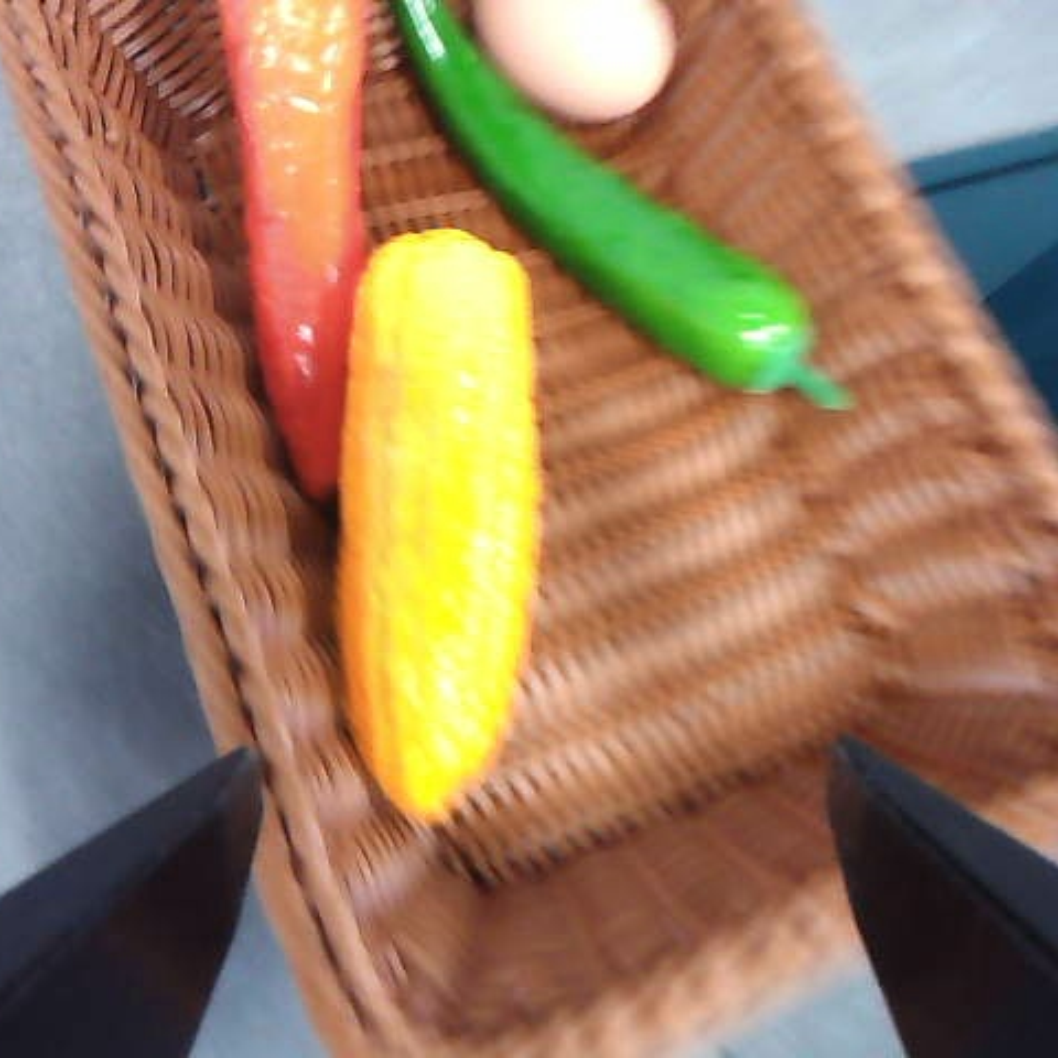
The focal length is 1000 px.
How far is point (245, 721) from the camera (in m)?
0.199
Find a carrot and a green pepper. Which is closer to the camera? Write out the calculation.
Carrot: at (294, 199), depth ≈ 24.8 cm
Green pepper: at (598, 210), depth ≈ 27.4 cm
Compare the depths: 24.8 < 27.4
Closer to the camera: carrot
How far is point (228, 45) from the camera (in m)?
0.248
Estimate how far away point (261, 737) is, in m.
0.197
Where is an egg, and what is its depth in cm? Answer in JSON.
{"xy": [576, 49], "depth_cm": 27.9}
